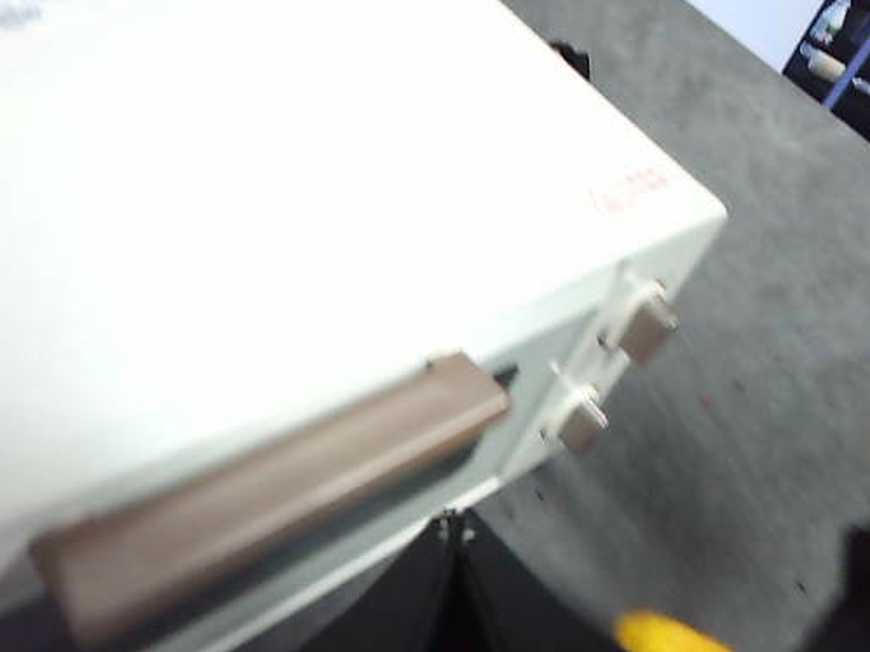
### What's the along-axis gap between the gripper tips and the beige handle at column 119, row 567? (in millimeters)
56

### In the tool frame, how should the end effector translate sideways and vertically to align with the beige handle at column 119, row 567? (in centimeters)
8.1 left; 3.8 down

